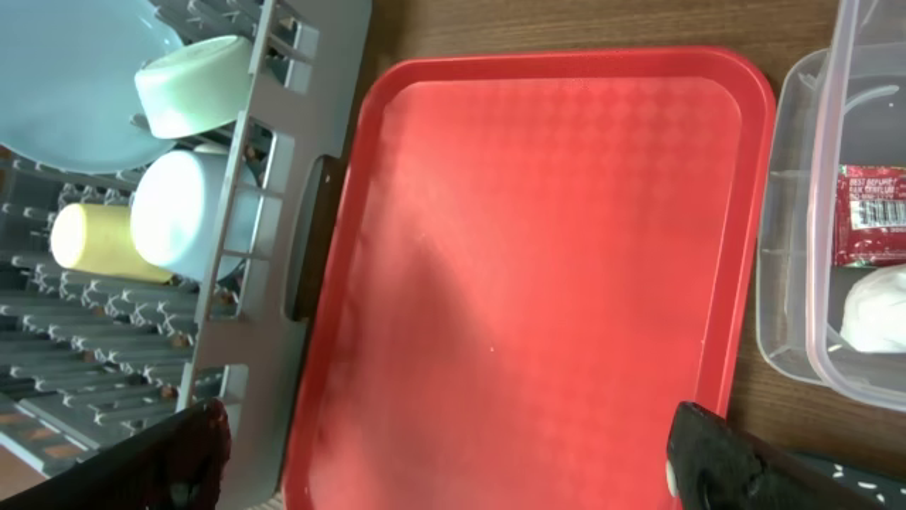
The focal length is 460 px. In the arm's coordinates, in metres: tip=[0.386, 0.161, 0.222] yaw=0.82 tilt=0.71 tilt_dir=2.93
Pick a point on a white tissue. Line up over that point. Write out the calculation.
White tissue: pixel (872, 332)
Where the gripper would land: (591, 360)
Gap right in the picture ≈ 0.134 m
Gap up in the picture ≈ 0.020 m
Picture right, in the arm's axes = (cos(yaw), sin(yaw)) = (cos(0.82), sin(0.82)) = (0.682, 0.731)
Picture up, in the arm's axes = (-sin(yaw), cos(yaw)) = (-0.731, 0.682)
Move = gap right * picture right + gap up * picture up = 0.134 * (0.682, 0.731) + 0.020 * (-0.731, 0.682) = (0.077, 0.112) m
Goal = tip + move = (0.386, 0.161) + (0.077, 0.112) = (0.463, 0.273) m
Distance to move = sqrt(0.077^2 + 0.112^2) = 0.136 m
Lined up already (within 0.02 m)? 0.136 >= 0.02, so no
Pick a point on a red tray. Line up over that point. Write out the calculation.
Red tray: pixel (535, 281)
Where the gripper would land: (591, 360)
Gap right in the picture ≈ -0.036 m
Gap up in the picture ≈ 0.054 m
Picture right, in the arm's axes = (cos(yaw), sin(yaw)) = (cos(0.82), sin(0.82)) = (0.682, 0.731)
Picture up, in the arm's axes = (-sin(yaw), cos(yaw)) = (-0.731, 0.682)
Move = gap right * picture right + gap up * picture up = -0.036 * (0.682, 0.731) + 0.054 * (-0.731, 0.682) = (-0.064, 0.011) m
Goal = tip + move = (0.386, 0.161) + (-0.064, 0.011) = (0.322, 0.172) m
Distance to move = sqrt((-0.064)^2 + 0.011^2) = 0.065 m
Lined up already (within 0.02 m)? 0.065 >= 0.02, so no
